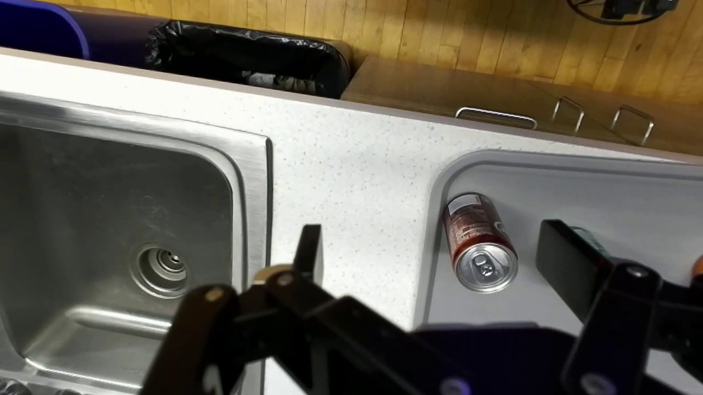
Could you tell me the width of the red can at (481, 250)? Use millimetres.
I'd put it at 55mm.

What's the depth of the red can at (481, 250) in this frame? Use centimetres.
Looks like 35.0cm.

